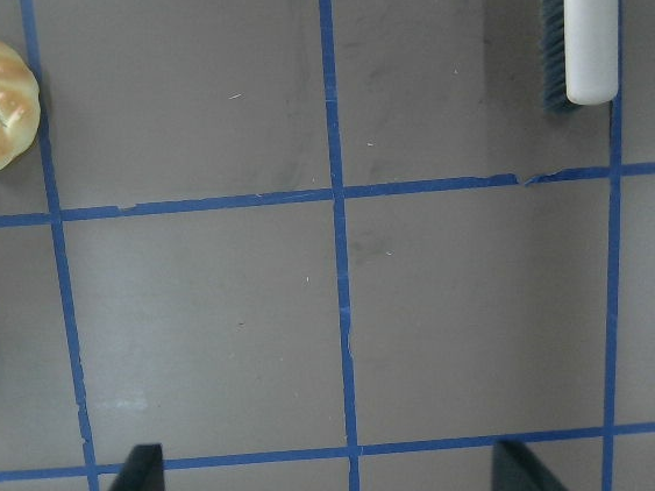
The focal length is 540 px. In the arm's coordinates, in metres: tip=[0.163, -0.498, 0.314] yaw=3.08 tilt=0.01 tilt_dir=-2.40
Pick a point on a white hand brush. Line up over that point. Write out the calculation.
White hand brush: pixel (588, 38)
Spot straight below the gripper: (299, 291)
Offset right in the image ≈ 0.206 m
Offset up in the image ≈ 0.188 m
Image right, in the arm's axes = (cos(yaw), sin(yaw)) = (cos(3.08), sin(3.08)) = (-0.998, 0.062)
Image up, in the arm's axes = (-sin(yaw), cos(yaw)) = (-0.062, -0.998)
Move = offset right · image right + offset up · image up = 0.206 · (-0.998, 0.062) + 0.188 · (-0.062, -0.998) = (-0.217, -0.175) m
New position = tip + move = (0.163, -0.498) + (-0.217, -0.175) = (-0.054, -0.673) m
Distance to move = √((-0.217)² + (-0.175)²) = 0.279 m
Lined up before the move (within 0.02 m)? 0.279 ≥ 0.02, so no
